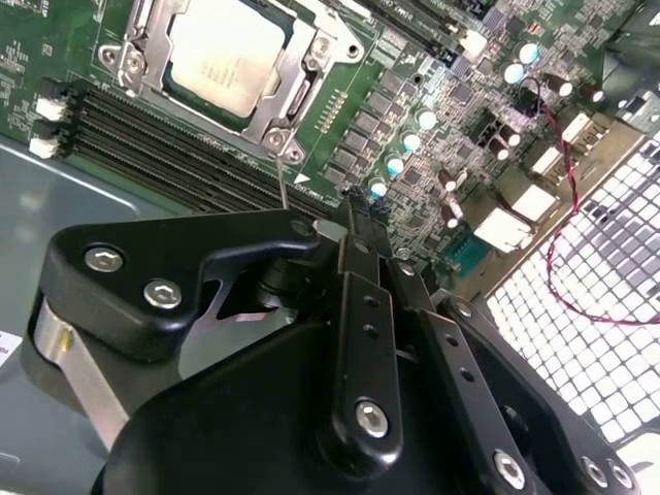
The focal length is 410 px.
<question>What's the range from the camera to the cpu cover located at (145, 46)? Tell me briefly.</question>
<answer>Close to 17.5 cm.</answer>
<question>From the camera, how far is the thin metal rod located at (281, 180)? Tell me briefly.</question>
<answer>21.0 cm, roughly.</answer>
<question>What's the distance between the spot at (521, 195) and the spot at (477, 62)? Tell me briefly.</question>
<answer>6.3 cm</answer>
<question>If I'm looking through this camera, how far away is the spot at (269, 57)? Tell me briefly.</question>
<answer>Looks like 17.5 cm.</answer>
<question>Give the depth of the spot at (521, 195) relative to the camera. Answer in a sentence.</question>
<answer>It's 18.8 cm away.</answer>
